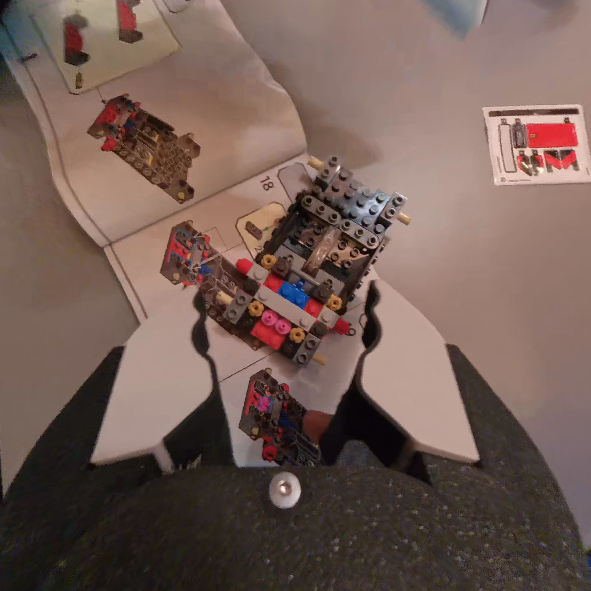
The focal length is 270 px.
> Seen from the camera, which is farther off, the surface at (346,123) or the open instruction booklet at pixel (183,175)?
The surface at (346,123)
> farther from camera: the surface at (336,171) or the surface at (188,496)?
The surface at (336,171)
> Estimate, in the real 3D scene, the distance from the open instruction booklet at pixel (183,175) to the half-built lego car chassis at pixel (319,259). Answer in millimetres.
84mm
